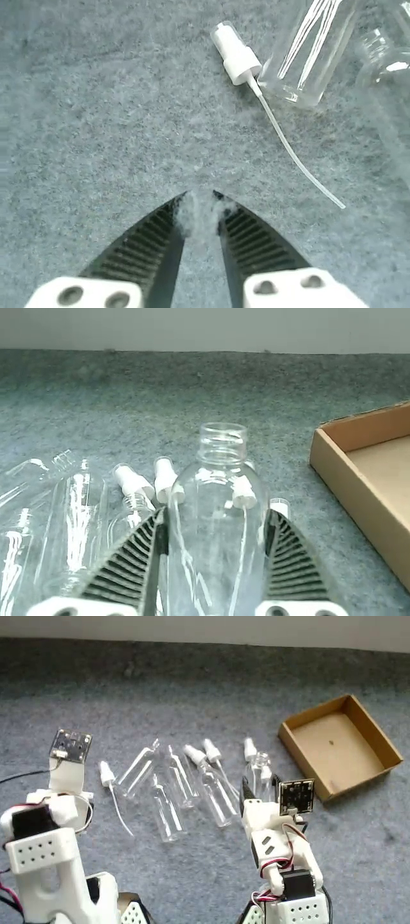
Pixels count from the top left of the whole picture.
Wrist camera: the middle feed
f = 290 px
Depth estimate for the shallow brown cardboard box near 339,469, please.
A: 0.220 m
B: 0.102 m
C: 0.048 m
A
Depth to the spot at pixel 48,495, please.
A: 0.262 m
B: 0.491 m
A
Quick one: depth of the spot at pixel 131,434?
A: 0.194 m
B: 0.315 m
B
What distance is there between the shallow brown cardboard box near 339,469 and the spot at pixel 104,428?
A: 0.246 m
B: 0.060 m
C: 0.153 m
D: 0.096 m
A
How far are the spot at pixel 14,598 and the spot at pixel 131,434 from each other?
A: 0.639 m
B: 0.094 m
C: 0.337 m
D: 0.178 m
D
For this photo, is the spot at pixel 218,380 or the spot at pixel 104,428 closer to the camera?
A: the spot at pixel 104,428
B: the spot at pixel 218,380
A
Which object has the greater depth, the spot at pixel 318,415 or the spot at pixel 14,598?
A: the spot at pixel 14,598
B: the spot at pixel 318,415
B
